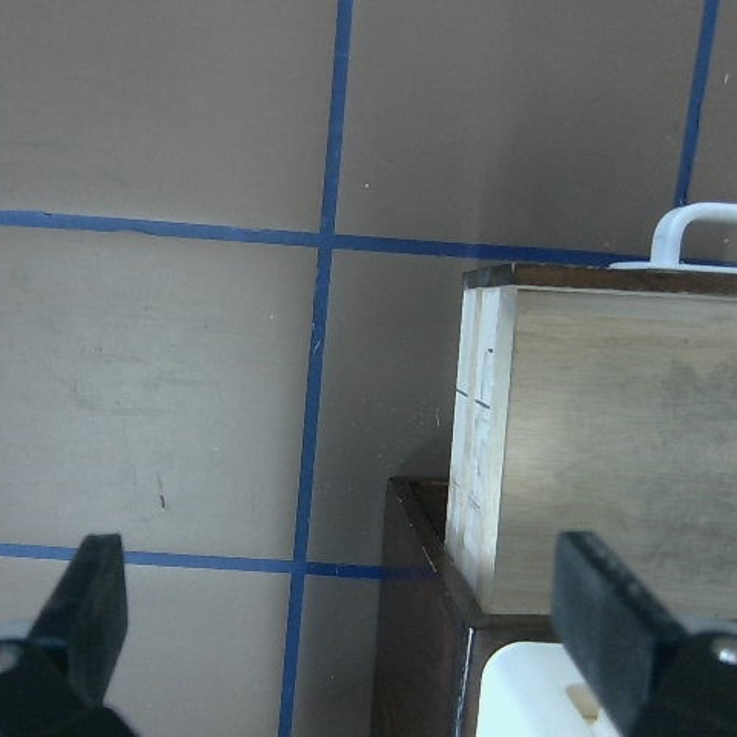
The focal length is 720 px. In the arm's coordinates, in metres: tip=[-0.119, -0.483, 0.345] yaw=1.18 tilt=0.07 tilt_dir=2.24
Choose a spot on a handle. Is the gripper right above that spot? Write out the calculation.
Handle: pixel (665, 249)
Going straight down, the gripper lands at: (298, 350)
Offset right in the image ≈ 0.171 m
Offset up in the image ≈ 0.064 m
Image right, in the arm's axes = (cos(yaw), sin(yaw)) = (cos(1.18), sin(1.18)) = (0.381, 0.925)
Image up, in the arm's axes = (-sin(yaw), cos(yaw)) = (-0.925, 0.381)
Move = offset right * image right + offset up * image up = 0.171 * (0.381, 0.925) + 0.064 * (-0.925, 0.381) = (0.006, 0.183) m
New position = tip + move = (-0.119, -0.483) + (0.006, 0.183) = (-0.113, -0.300) m
Distance to move = sqrt(0.006^2 + 0.183^2) = 0.183 m
Lined up (within 0.02 m)? 0.183 >= 0.02, so no
